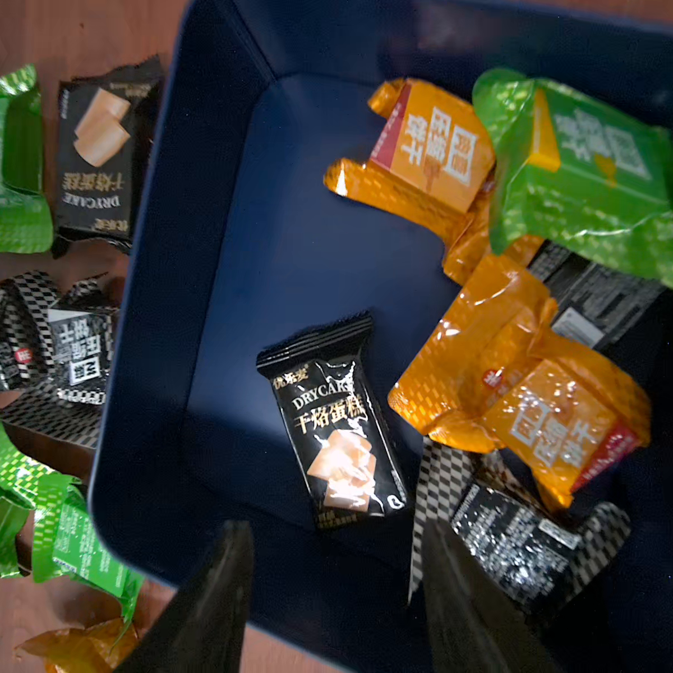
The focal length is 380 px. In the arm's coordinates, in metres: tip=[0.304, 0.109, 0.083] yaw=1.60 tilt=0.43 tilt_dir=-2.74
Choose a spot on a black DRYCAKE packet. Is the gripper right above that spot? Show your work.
Black DRYCAKE packet: pixel (336, 428)
Spot straight below the gripper: (370, 453)
Error right in the image ≈ -0.015 m
Error up in the image ≈ 0.008 m
Image right, in the arm's axes = (cos(yaw), sin(yaw)) = (cos(1.60), sin(1.60)) = (-0.029, 1.000)
Image up, in the arm's axes = (-sin(yaw), cos(yaw)) = (-1.000, -0.029)
Move = error right × image right + error up × image up = -0.015 × (-0.029, 1.000) + 0.008 × (-1.000, -0.029) = (-0.008, -0.015) m
Target = tip + move = (0.304, 0.109) + (-0.008, -0.015) = (0.296, 0.094) m
Length of the move = √((-0.008)² + (-0.015)²) = 0.017 m
Lined up (within 0.02 m)? 0.017 < 0.02, so yes
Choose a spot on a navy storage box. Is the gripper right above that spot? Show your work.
Navy storage box: pixel (262, 258)
Spot straight below the gripper: (370, 453)
Error right in the image ≈ -0.052 m
Error up in the image ≈ 0.077 m
Image right, in the arm's axes = (cos(yaw), sin(yaw)) = (cos(1.60), sin(1.60)) = (-0.029, 1.000)
Image up, in the arm's axes = (-sin(yaw), cos(yaw)) = (-1.000, -0.029)
Move = error right × image right + error up × image up = -0.052 × (-0.029, 1.000) + 0.077 × (-1.000, -0.029) = (-0.075, -0.054) m
Target = tip + move = (0.304, 0.109) + (-0.075, -0.054) = (0.229, 0.055) m
Length of the move = √((-0.075)² + (-0.054)²) = 0.092 m
Lined up (within 0.02 m)? 0.092 ≥ 0.02, so no
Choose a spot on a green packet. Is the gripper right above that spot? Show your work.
Green packet: pixel (594, 176)
Spot straight below the gripper: (370, 453)
Error right in the image ≈ 0.066 m
Error up in the image ≈ 0.091 m
Image right, in the arm's axes = (cos(yaw), sin(yaw)) = (cos(1.60), sin(1.60)) = (-0.029, 1.000)
Image up, in the arm's axes = (-sin(yaw), cos(yaw)) = (-1.000, -0.029)
Move = error right × image right + error up × image up = 0.066 × (-0.029, 1.000) + 0.091 × (-1.000, -0.029) = (-0.093, 0.063) m
Target = tip + move = (0.304, 0.109) + (-0.093, 0.063) = (0.211, 0.172) m
Length of the move = √((-0.093)² + 0.063²) = 0.112 m
Lined up (within 0.02 m)? 0.112 ≥ 0.02, so no
